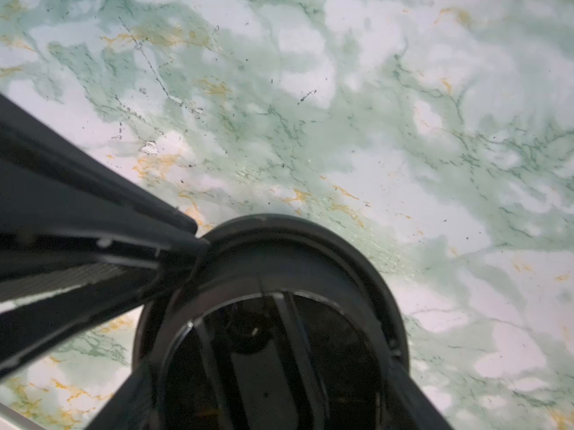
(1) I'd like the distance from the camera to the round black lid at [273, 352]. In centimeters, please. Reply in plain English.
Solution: Roughly 7.9 centimetres.
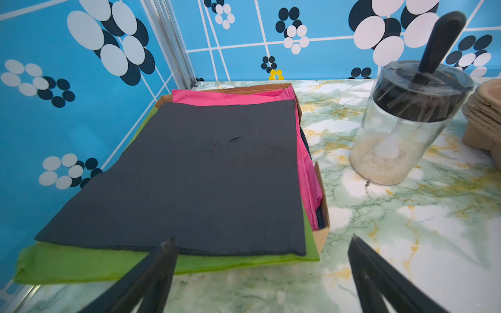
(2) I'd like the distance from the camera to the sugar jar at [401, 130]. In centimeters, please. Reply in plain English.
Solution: Roughly 15.4 centimetres.
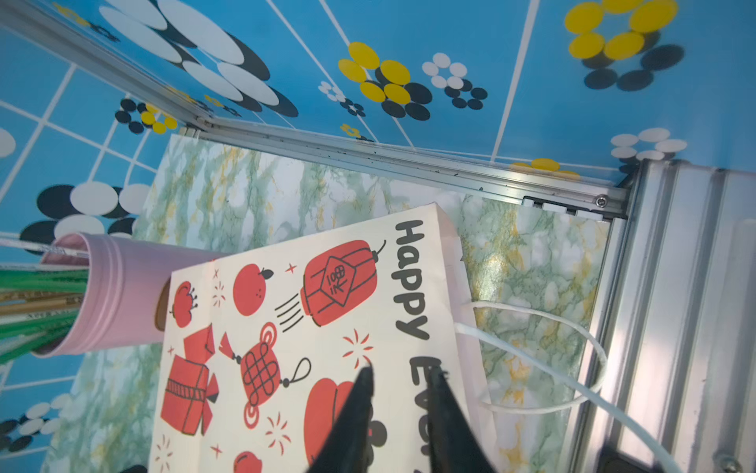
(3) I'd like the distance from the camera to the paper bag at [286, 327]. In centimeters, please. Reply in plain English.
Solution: Roughly 18.6 centimetres.
